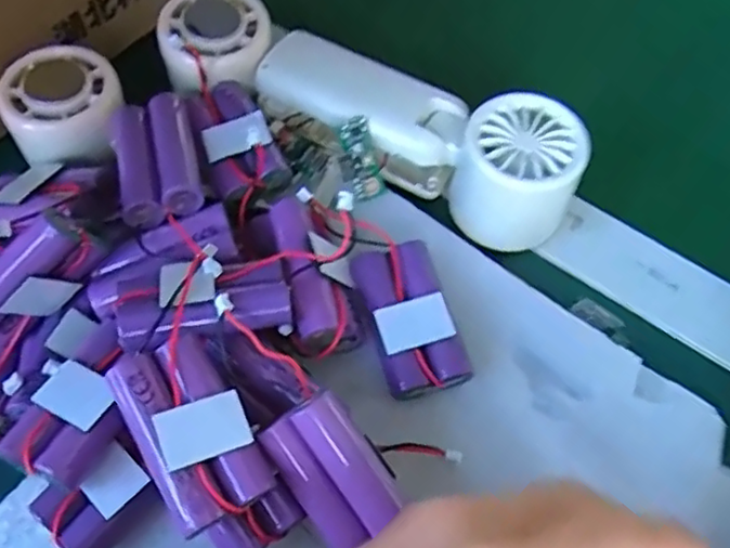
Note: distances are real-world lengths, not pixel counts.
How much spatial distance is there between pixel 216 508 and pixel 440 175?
19.8 cm

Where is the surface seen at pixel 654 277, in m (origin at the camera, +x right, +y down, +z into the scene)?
(0.140, 0.002, 0.337)

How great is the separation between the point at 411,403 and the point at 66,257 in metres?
0.154

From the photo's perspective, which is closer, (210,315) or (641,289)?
(210,315)

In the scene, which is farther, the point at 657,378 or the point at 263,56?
the point at 263,56

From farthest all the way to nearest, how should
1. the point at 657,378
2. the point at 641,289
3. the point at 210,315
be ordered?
1. the point at 641,289
2. the point at 657,378
3. the point at 210,315

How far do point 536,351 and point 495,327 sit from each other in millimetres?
21

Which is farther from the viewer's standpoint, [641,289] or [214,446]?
[641,289]

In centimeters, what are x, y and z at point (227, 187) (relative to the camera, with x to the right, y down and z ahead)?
(-6.4, -4.0, 32.8)

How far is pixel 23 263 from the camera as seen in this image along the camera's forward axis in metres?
0.273

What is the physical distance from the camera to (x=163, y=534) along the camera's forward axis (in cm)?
27.6

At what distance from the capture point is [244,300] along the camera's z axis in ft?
0.899

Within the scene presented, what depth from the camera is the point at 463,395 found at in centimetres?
30.0

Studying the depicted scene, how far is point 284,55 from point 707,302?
241mm

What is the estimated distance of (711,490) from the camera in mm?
277

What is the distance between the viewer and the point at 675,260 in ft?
1.117

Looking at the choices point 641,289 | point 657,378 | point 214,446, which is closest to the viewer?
point 214,446

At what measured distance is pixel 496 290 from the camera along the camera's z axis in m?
0.326

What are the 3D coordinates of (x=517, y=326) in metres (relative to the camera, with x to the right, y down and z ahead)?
(0.069, 0.024, 0.317)

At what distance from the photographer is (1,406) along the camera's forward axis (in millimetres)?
280

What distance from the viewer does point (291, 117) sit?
35.5 centimetres

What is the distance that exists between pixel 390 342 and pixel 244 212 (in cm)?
9.4

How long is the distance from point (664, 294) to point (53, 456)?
27.5 centimetres
